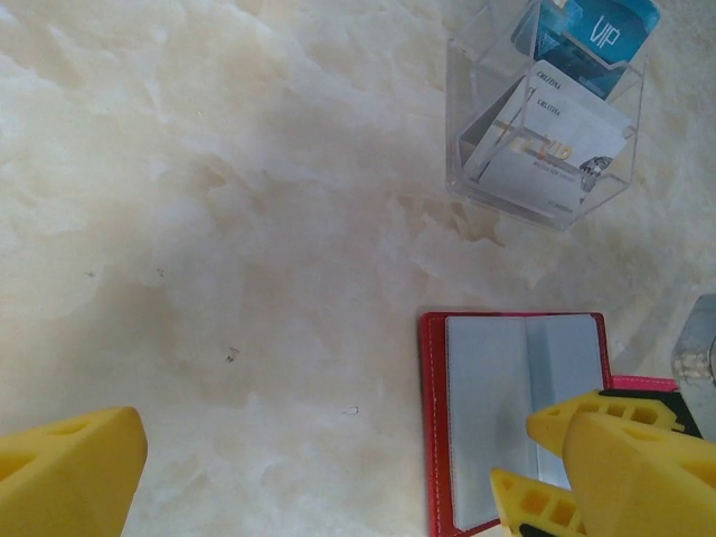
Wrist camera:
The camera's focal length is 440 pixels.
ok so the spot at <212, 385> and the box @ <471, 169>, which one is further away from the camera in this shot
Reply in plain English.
That's the box @ <471, 169>.
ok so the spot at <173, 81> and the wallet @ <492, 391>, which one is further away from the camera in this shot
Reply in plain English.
That's the wallet @ <492, 391>.
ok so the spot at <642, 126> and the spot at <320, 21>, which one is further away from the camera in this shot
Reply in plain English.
That's the spot at <642, 126>.
